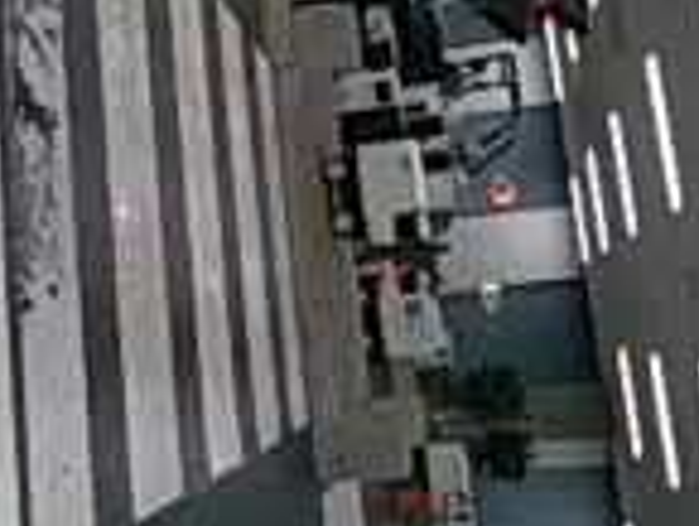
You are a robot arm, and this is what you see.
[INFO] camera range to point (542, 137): 1528 cm
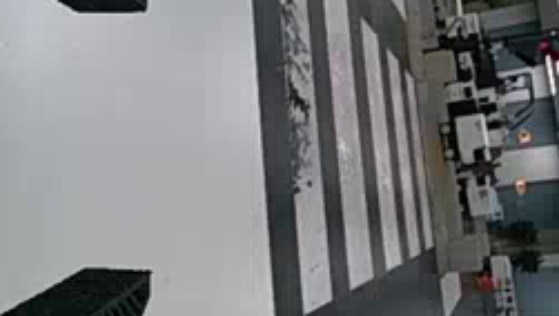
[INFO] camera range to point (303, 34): 296 cm
